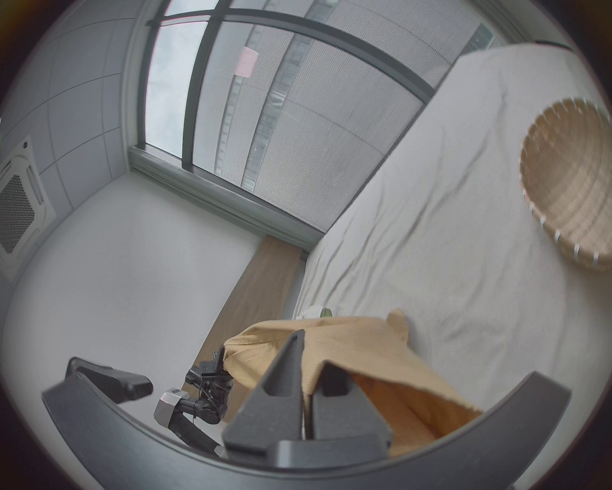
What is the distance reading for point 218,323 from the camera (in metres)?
0.95

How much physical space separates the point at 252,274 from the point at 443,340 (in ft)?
4.15

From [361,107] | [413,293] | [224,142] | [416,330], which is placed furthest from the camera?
[224,142]

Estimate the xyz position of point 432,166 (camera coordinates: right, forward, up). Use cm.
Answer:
(44.9, 46.2, 28.1)

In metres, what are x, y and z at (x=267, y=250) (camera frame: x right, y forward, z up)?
(-0.348, 1.486, -0.039)

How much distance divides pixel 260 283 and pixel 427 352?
3.891 ft

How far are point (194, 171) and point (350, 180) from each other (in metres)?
1.51

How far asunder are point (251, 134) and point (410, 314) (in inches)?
58.66

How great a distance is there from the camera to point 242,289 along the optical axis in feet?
3.85

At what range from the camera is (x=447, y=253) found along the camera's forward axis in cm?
30.6

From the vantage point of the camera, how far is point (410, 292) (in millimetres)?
366

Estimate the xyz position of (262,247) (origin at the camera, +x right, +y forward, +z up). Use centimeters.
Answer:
(-39.8, 149.2, -1.2)

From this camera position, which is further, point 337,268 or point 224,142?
point 224,142

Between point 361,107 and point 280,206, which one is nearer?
point 361,107

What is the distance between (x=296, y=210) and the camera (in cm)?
153.1

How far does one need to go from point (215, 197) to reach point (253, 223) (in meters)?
0.43

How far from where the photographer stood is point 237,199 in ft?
4.50

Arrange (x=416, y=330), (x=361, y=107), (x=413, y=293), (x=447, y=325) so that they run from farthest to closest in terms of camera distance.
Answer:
(x=361, y=107)
(x=413, y=293)
(x=416, y=330)
(x=447, y=325)

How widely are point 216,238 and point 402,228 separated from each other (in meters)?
1.44

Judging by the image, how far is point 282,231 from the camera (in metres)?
1.51

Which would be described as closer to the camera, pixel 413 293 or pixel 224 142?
pixel 413 293

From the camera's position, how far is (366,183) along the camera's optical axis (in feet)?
3.90

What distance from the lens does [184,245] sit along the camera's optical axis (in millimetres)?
1204
